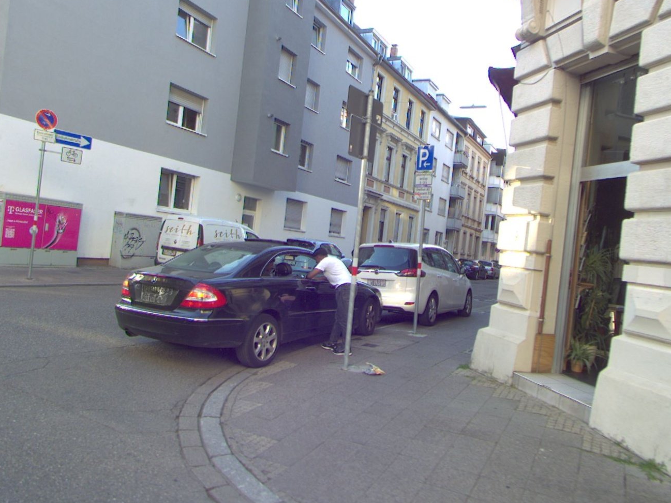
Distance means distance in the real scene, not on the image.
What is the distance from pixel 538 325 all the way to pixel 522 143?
6.79ft

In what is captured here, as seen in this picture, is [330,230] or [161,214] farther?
[330,230]

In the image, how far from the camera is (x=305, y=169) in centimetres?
2404

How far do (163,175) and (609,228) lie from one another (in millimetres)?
13133

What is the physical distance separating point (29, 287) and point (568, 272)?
994 centimetres

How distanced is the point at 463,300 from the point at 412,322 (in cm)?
196

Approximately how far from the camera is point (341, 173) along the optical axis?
1062 inches

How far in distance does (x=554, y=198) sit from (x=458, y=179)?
136 ft

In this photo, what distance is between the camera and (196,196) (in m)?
17.9

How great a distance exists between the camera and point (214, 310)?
5.44m

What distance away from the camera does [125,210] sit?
15200mm

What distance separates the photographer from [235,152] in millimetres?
19055

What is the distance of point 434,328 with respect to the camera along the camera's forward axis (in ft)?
33.2

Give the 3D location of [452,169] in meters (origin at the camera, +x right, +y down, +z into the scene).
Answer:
(10.08, -6.78, 43.74)

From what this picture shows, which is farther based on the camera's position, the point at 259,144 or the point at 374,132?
the point at 259,144

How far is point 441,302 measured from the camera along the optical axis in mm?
10706

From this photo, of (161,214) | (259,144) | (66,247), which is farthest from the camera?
(259,144)

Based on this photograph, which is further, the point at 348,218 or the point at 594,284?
the point at 348,218

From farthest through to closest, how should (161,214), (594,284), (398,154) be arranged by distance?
1. (398,154)
2. (161,214)
3. (594,284)

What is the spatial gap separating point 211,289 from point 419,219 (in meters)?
33.2

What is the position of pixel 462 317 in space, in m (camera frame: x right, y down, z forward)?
(3.14, 1.57, 12.61)

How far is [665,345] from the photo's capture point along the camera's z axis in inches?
161

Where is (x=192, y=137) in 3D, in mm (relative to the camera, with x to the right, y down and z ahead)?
(-4816, -3703, 17246)
